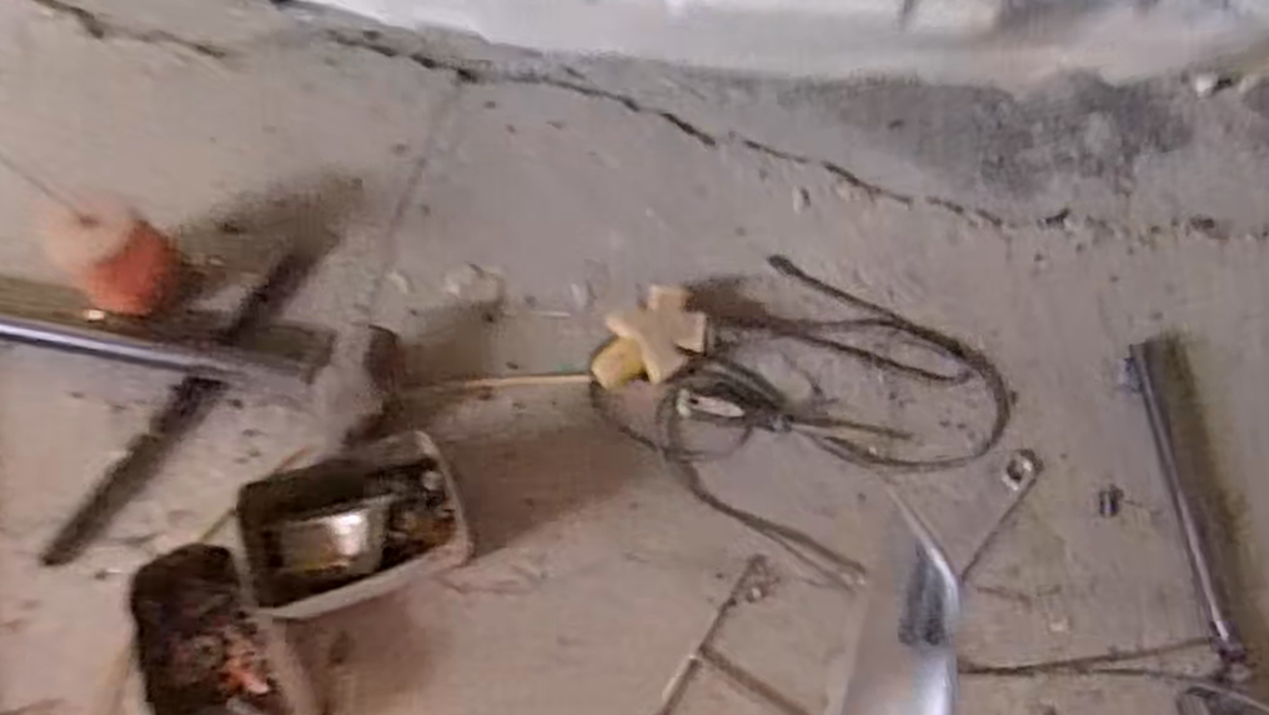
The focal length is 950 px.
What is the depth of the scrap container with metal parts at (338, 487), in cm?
82.0
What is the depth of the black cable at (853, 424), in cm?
90.8
